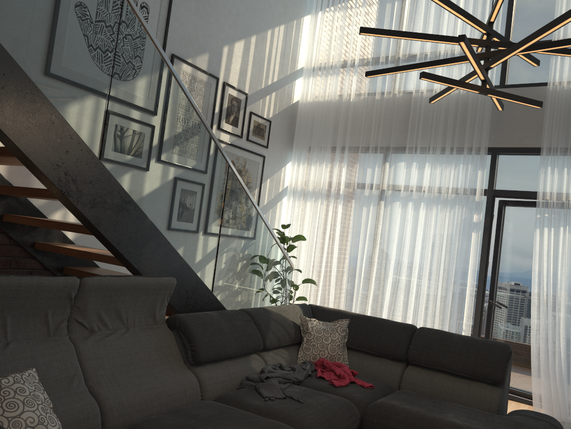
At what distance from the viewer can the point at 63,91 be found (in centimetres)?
240

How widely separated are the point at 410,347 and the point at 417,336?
104mm

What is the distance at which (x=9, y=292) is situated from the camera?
6.79 ft

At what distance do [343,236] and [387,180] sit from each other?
0.82 m

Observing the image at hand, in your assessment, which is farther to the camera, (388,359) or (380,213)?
(380,213)

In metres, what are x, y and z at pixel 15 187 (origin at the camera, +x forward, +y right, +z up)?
(2.83, -1.54, 0.15)

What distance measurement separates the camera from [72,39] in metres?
2.42

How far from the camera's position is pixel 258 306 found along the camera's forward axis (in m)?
3.94

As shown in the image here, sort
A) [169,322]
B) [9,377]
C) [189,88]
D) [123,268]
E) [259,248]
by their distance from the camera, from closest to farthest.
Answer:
[9,377] → [169,322] → [259,248] → [123,268] → [189,88]

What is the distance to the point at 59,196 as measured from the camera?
8.00 ft

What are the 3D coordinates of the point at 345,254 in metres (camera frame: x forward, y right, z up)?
(5.79, 0.70, -0.47)

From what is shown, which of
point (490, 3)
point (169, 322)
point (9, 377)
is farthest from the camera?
point (490, 3)

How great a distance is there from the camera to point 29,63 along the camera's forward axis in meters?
2.25

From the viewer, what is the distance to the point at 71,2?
240 cm

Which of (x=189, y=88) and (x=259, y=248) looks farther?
(x=189, y=88)

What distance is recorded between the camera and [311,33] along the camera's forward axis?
20.5 feet

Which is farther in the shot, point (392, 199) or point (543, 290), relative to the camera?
point (392, 199)

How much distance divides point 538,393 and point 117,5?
4.30 metres

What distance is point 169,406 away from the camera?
2.49 metres

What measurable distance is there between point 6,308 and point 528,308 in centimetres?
468

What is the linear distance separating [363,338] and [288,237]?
2.25 meters

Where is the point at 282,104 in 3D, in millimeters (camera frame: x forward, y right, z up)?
(6064, -31, 1344)

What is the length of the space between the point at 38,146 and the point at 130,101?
0.63 m
